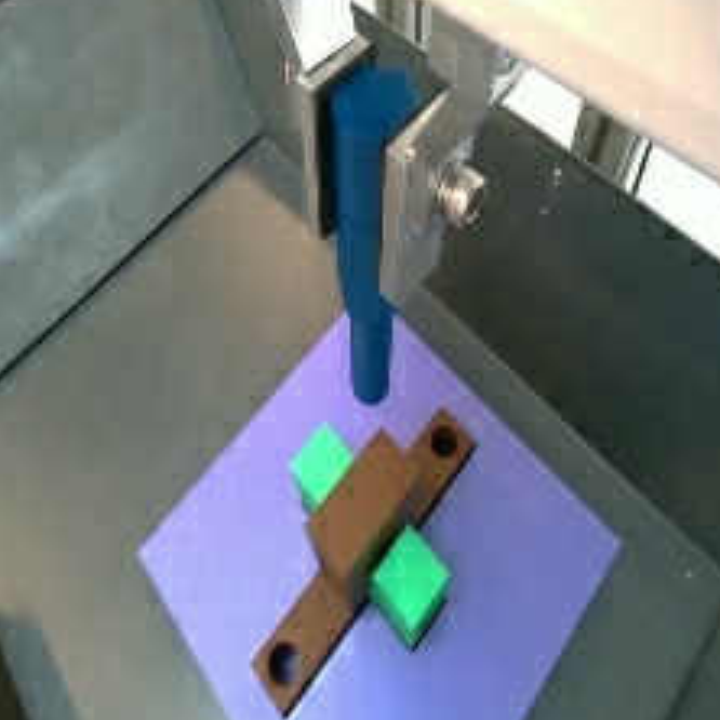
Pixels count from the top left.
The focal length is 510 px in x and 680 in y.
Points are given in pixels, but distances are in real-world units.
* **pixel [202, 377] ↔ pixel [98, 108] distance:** 23.8 centimetres.
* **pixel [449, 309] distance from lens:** 47.1 centimetres.
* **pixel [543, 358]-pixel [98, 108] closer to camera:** Pixel [543, 358].
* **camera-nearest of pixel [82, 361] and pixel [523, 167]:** Pixel [523, 167].
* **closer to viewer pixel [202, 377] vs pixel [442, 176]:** Pixel [442, 176].
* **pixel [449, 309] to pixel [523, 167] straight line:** 13.3 centimetres.
